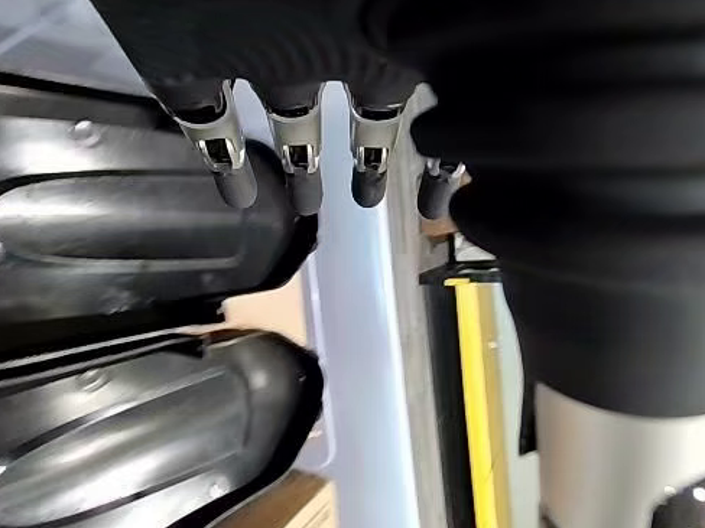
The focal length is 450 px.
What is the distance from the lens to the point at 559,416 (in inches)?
2.53

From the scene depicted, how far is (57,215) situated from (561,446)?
27.0 cm

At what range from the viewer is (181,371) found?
0.302 metres

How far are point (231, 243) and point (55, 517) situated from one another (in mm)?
210

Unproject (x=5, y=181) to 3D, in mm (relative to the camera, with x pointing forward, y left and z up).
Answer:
(226, 177, 42)

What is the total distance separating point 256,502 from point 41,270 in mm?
226

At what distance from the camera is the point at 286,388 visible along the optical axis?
384mm

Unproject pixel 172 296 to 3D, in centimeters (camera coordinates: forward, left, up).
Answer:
(30.4, 12.4, -2.2)

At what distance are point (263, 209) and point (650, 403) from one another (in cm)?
35.2

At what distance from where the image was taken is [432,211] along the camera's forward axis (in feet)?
0.554

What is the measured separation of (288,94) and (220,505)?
291 mm

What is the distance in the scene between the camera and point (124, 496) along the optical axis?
0.849ft

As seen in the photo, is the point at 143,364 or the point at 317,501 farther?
the point at 317,501

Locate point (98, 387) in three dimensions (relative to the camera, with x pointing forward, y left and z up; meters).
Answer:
(0.254, 0.149, -0.073)

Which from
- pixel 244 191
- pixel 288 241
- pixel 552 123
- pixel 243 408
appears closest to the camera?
pixel 552 123

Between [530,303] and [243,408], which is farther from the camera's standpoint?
[243,408]

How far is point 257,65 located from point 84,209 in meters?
0.222

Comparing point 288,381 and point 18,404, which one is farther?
point 288,381

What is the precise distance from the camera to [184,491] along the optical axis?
0.951 feet

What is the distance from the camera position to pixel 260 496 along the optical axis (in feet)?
1.107

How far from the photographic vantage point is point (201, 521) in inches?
11.27

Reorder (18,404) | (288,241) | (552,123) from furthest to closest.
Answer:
(288,241) → (18,404) → (552,123)

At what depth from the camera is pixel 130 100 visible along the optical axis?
0.275 metres
